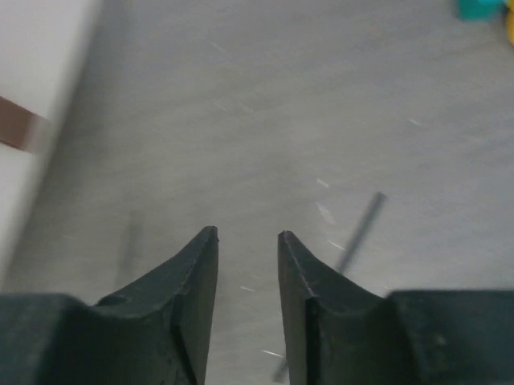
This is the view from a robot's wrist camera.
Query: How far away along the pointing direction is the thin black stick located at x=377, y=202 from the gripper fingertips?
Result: It's 9.3 cm.
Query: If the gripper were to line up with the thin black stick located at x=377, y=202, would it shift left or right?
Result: right
